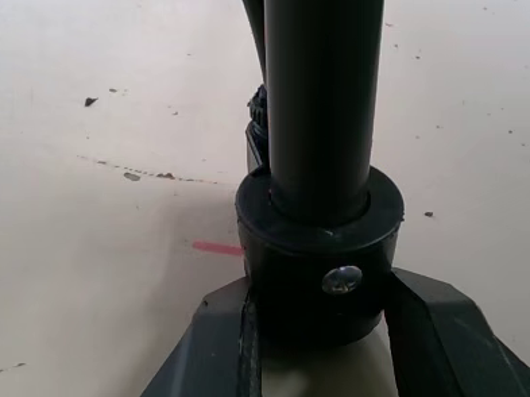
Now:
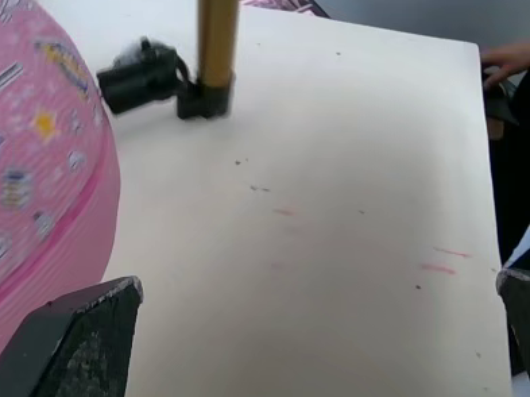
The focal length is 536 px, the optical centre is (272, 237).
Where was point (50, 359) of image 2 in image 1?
on the gripper
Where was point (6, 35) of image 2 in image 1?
out of view
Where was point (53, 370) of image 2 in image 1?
on the gripper
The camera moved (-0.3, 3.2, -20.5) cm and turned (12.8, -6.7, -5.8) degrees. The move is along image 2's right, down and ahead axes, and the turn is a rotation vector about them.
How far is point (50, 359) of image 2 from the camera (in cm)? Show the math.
Same point in image 1: it moves with the camera, so can't triangulate
Depth ≈ 6.5 cm
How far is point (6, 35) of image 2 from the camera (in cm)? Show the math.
Same point in image 1: out of view, so can't triangulate
Depth ≈ 13.7 cm
